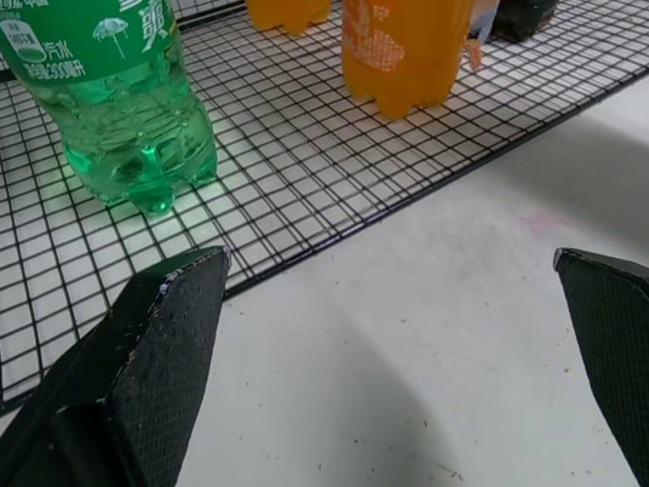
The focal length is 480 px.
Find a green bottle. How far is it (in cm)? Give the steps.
Position in the image: (98, 68)
Opposite edges: (23, 86), (178, 35)
Span in pixels = sqrt((178 - 23)^2 + (86 - 35)^2) = 163 px
Actual span ≈ 5.9 cm
Distance = focal length * actual span / span in pixels = 480 * 5.9 / 163 = 17.4 cm
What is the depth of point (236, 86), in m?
0.294
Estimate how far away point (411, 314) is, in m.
0.166
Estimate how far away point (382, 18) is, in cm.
21.2
